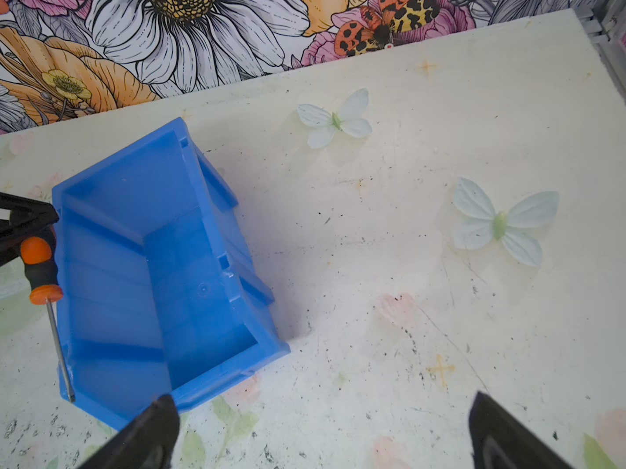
- closest between the spot at pixel [444, 235] and the spot at pixel [302, 180]: the spot at pixel [444, 235]
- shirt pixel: no shirt visible
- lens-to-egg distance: not in the image
- screwdriver (x, y): [41, 267]
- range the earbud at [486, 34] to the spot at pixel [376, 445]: no earbud in this image
